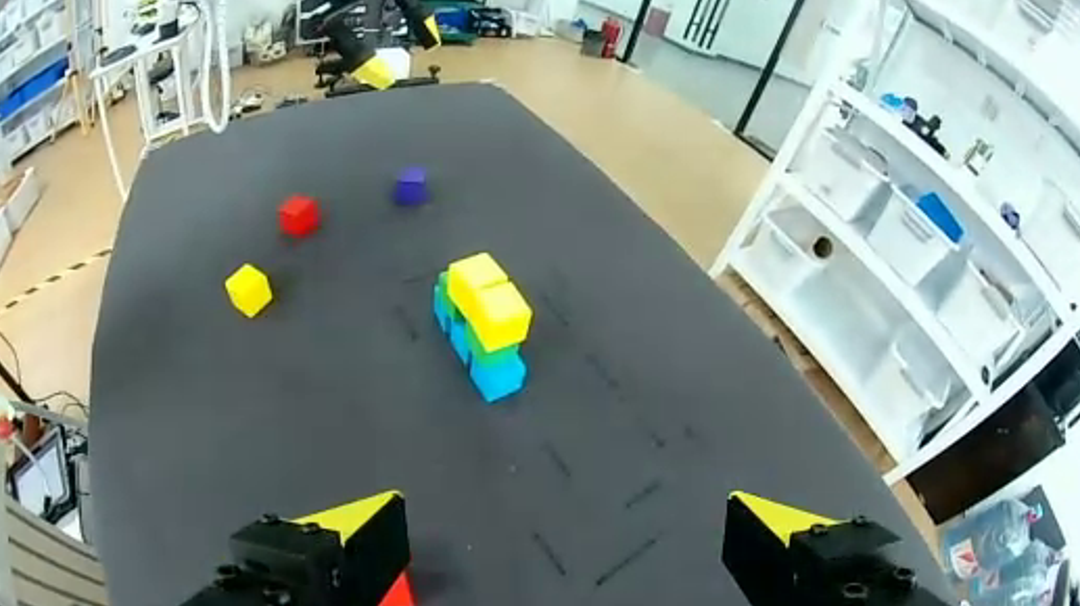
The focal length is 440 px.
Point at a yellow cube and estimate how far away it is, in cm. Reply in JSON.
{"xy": [500, 322], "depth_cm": 27.7}
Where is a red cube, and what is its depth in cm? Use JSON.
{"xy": [301, 214], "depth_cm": 37.2}
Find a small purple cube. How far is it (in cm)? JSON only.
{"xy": [412, 191], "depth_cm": 44.9}
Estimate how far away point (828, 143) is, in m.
1.19
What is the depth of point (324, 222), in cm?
40.7
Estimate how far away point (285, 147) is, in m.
0.48
